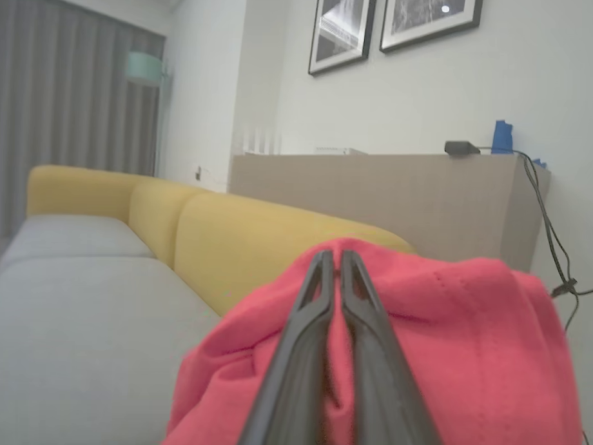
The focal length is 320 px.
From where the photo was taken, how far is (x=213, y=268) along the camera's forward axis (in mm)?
1137

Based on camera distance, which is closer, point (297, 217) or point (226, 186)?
point (297, 217)

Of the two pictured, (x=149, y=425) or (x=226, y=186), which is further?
(x=226, y=186)

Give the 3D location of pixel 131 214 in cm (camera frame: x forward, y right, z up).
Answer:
(237.2, -116.5, 5.5)

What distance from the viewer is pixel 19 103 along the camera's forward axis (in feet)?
9.080

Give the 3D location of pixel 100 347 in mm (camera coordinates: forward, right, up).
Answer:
(681, -403, -260)

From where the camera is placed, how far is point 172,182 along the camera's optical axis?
2.004 m

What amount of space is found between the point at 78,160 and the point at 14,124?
1.658 feet

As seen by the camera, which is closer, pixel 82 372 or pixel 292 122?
pixel 82 372

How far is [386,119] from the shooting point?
4.289 ft

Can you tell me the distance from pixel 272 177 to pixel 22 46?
2.732m

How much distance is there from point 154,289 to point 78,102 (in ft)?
8.939

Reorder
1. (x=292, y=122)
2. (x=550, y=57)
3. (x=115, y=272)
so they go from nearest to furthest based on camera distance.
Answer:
(x=550, y=57)
(x=115, y=272)
(x=292, y=122)

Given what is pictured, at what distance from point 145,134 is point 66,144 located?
0.648 metres

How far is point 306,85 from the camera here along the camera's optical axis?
179.4cm

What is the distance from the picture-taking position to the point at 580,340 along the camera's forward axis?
0.696m

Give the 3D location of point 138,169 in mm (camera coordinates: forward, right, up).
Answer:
(3298, -1546, 522)

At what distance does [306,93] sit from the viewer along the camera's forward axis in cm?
179.0

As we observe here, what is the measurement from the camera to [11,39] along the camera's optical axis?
269.0cm

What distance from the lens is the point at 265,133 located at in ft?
6.376

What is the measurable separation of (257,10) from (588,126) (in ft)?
5.808

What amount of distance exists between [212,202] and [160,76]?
83.46 inches

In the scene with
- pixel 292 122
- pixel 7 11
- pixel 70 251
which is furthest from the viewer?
pixel 7 11
